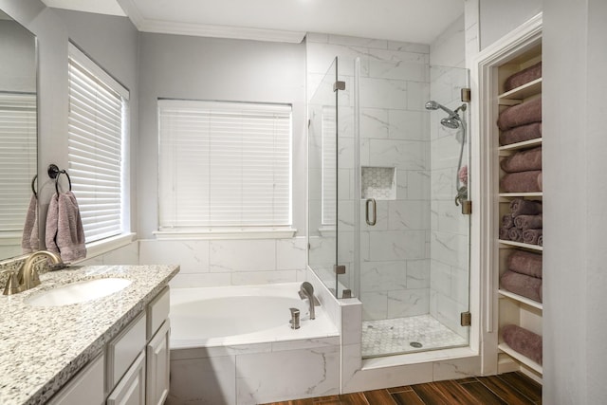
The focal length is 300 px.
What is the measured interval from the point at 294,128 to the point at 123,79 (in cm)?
140

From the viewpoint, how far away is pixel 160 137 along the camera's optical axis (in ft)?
8.54

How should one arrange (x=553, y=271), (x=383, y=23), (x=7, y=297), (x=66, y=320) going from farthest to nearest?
1. (x=383, y=23)
2. (x=553, y=271)
3. (x=7, y=297)
4. (x=66, y=320)

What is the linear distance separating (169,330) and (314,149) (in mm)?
1673

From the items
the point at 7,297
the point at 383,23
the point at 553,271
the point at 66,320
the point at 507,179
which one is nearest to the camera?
the point at 66,320

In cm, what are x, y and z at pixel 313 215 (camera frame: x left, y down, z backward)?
(-8, 11, -254)

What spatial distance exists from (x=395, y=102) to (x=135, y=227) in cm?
233

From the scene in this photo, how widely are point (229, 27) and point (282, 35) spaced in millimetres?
460

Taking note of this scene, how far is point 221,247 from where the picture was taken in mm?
2646

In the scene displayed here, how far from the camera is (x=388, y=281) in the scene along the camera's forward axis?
2289mm

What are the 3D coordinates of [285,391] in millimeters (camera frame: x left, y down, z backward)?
(104, 1117, -1763)

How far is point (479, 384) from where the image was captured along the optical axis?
1.90 m

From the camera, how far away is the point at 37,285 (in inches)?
48.3

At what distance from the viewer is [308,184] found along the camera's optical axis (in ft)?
8.90

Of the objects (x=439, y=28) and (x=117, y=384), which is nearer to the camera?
(x=117, y=384)

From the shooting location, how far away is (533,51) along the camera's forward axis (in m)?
1.80

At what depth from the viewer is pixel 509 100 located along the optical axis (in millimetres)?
1964

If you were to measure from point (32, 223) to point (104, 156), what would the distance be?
2.87 feet

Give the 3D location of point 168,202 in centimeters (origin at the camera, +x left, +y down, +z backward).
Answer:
(119, 0, -262)

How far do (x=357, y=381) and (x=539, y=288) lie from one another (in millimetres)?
1180

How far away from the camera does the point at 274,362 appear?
5.74 ft

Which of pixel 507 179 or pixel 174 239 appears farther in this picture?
pixel 174 239

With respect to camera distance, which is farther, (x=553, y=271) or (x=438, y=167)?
(x=438, y=167)
